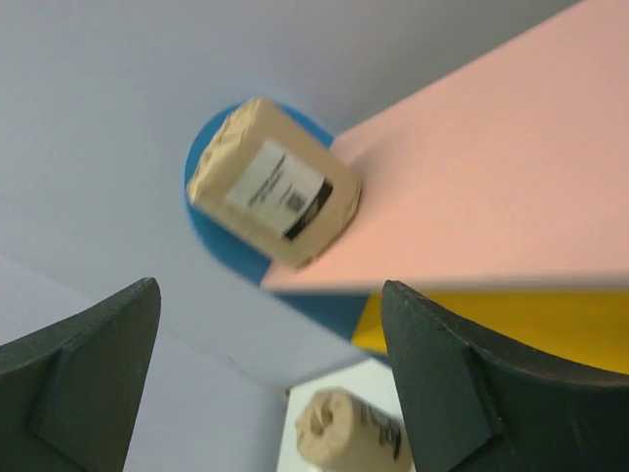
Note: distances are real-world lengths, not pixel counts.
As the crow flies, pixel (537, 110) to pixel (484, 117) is forty-two millimetres.
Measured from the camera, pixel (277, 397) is one thousand fifty-nine millimetres away.
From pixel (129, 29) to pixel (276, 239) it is three hundred five millimetres.
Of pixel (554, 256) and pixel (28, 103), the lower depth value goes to pixel (554, 256).
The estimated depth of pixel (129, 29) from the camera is four hundred fifty-six millimetres.
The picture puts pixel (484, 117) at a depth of two hundred ninety-seven millimetres.
